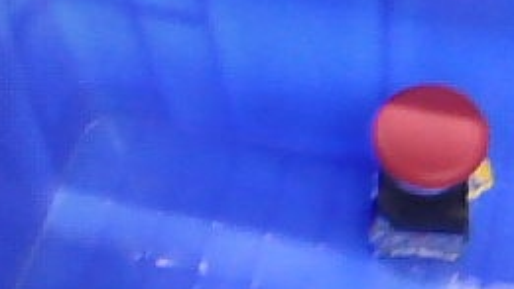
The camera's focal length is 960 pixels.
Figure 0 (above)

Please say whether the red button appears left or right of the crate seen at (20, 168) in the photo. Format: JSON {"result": "right"}
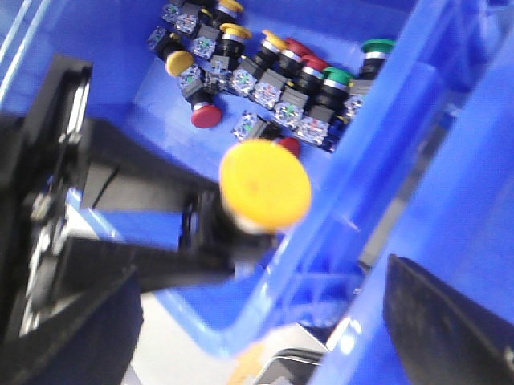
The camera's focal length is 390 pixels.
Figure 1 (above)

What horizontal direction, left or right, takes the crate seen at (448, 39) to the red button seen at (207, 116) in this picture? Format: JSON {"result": "left"}
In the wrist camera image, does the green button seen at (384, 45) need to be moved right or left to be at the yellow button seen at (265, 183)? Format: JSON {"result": "left"}
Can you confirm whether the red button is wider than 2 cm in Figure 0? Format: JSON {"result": true}
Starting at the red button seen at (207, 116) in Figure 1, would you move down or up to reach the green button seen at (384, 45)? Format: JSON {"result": "up"}
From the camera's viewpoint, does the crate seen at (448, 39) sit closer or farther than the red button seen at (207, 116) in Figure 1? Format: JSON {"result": "closer"}
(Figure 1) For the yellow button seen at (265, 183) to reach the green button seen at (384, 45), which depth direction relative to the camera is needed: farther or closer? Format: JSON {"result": "farther"}
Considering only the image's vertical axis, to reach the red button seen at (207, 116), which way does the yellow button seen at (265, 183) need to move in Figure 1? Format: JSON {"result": "up"}
